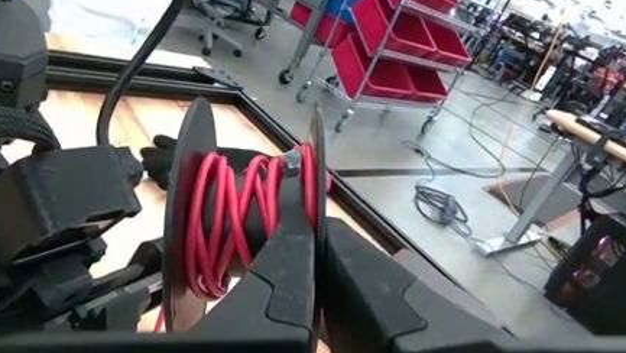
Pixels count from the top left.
(1) Q: distance between the spot at pixel column 96, row 210 and the spot at pixel column 96, row 295? Use cm.
Solution: About 6 cm.
(2) What's farther from the viewpoint: the spot at pixel column 240, row 16 or the black plastic spool at column 181, row 188?
Solution: The spot at pixel column 240, row 16.
(3) how far between the spot at pixel column 240, row 16 and the spot at pixel column 467, row 129
Use cm.
Solution: About 239 cm.
(4) Pick the nearer of the spot at pixel column 46, row 207 and the spot at pixel column 467, row 129.
Solution: The spot at pixel column 46, row 207.
(5) Estimate the distance from the camera to the spot at pixel column 96, row 210. Use cm.
Solution: About 18 cm.
(6) So how far away from us is the spot at pixel column 305, row 274 in this picture? Use cm.
Solution: About 8 cm.
(7) What distance is the spot at pixel column 44, row 316 from the camera at? Use cm.
Solution: About 19 cm.
(8) What's the camera's distance to the spot at pixel column 96, row 295? Use cm.
Solution: About 22 cm.
